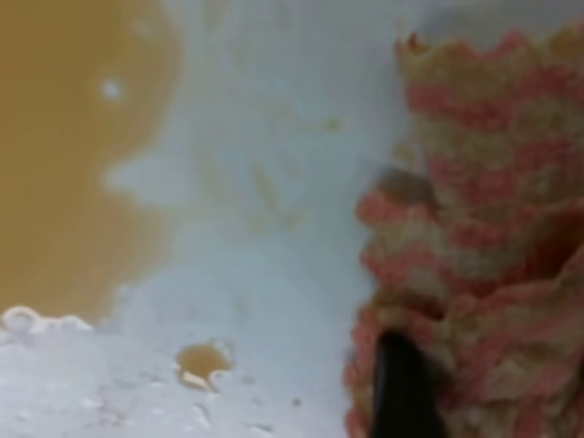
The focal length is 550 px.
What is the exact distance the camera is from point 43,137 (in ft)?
0.394

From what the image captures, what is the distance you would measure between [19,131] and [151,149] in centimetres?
2.8

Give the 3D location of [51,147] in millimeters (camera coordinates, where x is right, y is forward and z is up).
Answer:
(-50, 121, 19)

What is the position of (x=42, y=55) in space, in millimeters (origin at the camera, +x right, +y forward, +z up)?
(-49, 115, 37)

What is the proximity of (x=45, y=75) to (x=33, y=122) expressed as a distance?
1.1 centimetres

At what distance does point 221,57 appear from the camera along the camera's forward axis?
11.2 centimetres

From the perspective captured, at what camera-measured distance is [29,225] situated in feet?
0.418

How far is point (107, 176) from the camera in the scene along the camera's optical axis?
122mm

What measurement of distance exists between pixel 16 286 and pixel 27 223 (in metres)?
0.017

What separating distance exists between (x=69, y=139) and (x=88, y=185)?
0.011 metres

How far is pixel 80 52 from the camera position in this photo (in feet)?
0.373

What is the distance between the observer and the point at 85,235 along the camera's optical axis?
127 millimetres

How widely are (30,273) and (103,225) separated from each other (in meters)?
0.022

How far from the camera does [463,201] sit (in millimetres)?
130

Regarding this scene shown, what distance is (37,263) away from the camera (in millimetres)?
130

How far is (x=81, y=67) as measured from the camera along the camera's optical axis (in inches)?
4.51

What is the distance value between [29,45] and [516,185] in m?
0.109

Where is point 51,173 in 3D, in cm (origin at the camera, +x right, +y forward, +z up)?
(-5.1, 12.3, 1.3)
